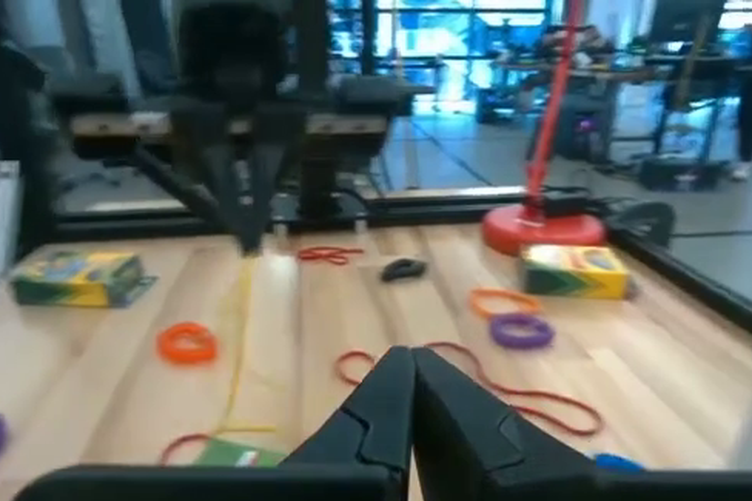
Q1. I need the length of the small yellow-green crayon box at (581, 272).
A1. close to 10.1 centimetres

